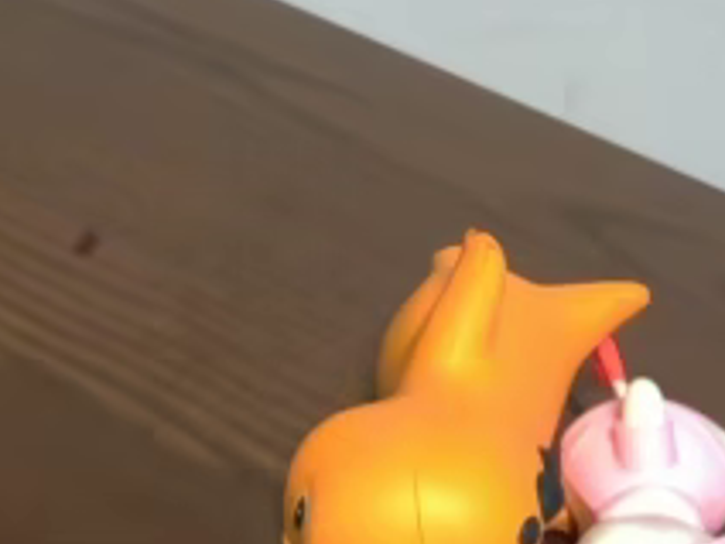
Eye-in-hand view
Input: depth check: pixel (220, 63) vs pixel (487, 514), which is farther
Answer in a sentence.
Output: For pixel (220, 63) versus pixel (487, 514), the deeper object is pixel (220, 63).
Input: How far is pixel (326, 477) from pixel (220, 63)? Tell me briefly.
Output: Straight-line distance, pixel (326, 477) to pixel (220, 63): 0.325 metres.
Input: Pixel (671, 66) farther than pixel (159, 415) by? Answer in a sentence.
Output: The extra depth of pixel (671, 66) over pixel (159, 415) is 0.239 metres.
